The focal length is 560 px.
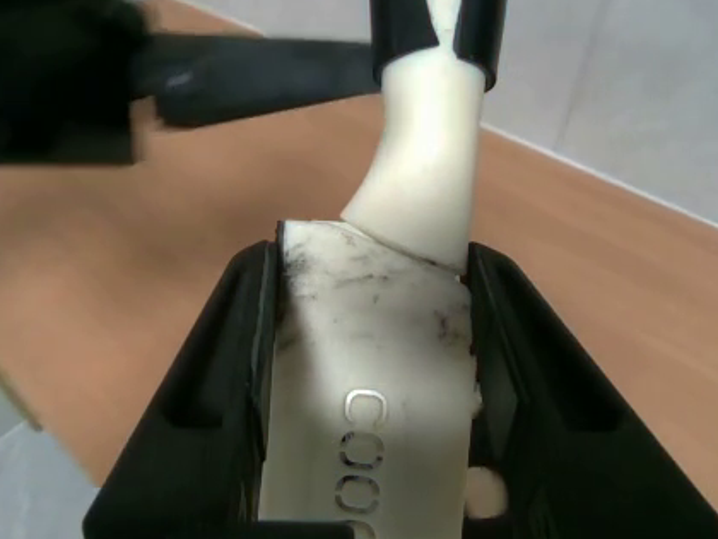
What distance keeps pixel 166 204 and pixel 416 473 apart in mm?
526

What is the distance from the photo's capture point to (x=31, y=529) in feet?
3.675

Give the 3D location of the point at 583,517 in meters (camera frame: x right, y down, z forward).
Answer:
(0.026, 0.029, 0.067)

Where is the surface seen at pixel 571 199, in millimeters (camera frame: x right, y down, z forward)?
(223, -74, 604)

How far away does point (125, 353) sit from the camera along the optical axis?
0.453m

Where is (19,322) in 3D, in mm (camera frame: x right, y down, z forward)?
(-298, 46, 470)

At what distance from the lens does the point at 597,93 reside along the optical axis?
58.5cm

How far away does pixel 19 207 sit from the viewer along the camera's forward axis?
0.574 m

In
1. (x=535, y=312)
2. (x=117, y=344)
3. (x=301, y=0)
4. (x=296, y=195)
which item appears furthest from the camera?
(x=301, y=0)

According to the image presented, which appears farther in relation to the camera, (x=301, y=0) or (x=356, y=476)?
(x=301, y=0)

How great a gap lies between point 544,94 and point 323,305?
0.585 metres

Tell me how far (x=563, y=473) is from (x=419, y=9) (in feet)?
0.312

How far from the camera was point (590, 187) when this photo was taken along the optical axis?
0.619 metres

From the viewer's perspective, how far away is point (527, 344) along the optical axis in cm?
9.6

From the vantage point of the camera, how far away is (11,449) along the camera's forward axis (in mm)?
1236

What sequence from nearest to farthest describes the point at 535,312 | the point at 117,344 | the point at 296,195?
the point at 535,312 → the point at 117,344 → the point at 296,195

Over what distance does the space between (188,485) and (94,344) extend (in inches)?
17.27

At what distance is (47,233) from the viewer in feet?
1.797

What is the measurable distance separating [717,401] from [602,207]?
0.741 ft

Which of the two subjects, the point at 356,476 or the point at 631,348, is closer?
the point at 356,476

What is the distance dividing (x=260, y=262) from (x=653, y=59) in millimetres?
548

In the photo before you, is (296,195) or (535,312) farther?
(296,195)

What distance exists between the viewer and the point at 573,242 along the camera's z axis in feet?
1.832
